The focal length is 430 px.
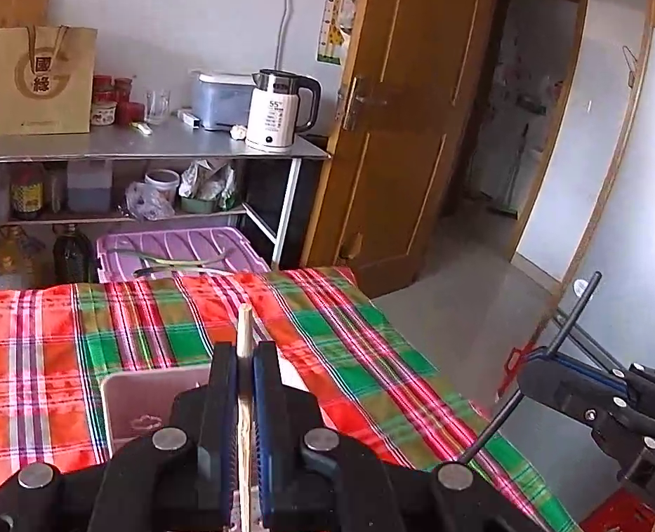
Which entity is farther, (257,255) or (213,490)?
(257,255)

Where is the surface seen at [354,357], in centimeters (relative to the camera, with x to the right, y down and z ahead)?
(3.9, 12.4, 58.1)

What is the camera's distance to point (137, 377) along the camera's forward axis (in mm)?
285

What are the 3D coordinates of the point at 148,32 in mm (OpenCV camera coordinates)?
(-590, -810, 1238)

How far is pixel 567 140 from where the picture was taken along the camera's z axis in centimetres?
244.4

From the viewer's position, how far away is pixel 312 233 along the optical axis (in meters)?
1.55

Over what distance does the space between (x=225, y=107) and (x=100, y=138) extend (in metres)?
0.44

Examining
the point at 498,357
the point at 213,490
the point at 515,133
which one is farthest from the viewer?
the point at 515,133

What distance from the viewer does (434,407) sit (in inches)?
20.71

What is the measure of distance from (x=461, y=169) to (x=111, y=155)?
2.91 m

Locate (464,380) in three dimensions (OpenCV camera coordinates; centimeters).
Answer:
(59.4, 48.1, 173.4)

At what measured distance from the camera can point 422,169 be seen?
5.880ft

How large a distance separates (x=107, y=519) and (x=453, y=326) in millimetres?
2131

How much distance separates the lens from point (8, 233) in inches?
46.90

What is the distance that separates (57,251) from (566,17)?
3.44 metres

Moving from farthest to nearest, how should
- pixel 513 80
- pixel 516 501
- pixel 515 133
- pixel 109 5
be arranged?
pixel 515 133 > pixel 513 80 > pixel 109 5 > pixel 516 501

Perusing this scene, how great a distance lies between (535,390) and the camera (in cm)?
16.7

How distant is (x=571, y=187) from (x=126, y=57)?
263.3 centimetres

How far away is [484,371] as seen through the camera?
1.82 m

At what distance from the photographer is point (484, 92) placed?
3138 mm

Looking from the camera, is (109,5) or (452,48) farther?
(452,48)

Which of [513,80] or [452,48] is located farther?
[513,80]

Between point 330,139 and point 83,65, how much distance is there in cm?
81.8
